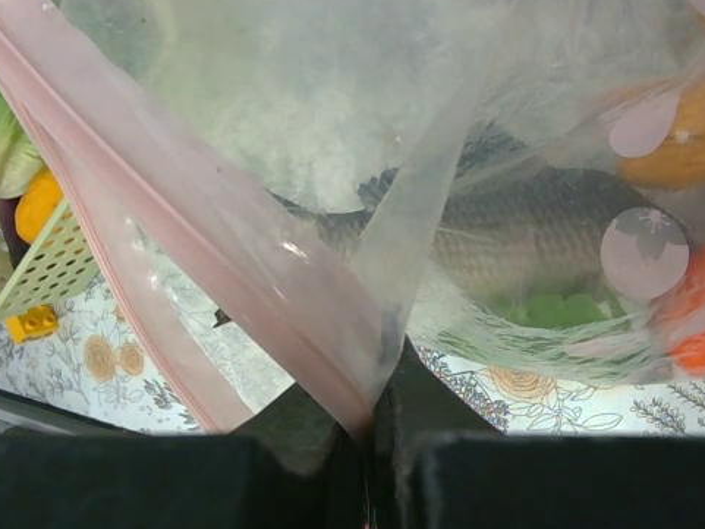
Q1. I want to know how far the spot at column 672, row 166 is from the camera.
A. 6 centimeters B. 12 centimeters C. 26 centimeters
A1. C.

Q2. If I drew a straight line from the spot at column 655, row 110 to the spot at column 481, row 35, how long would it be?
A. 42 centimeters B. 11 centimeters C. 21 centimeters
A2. B.

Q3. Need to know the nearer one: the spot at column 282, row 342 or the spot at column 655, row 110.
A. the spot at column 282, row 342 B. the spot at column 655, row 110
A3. A.

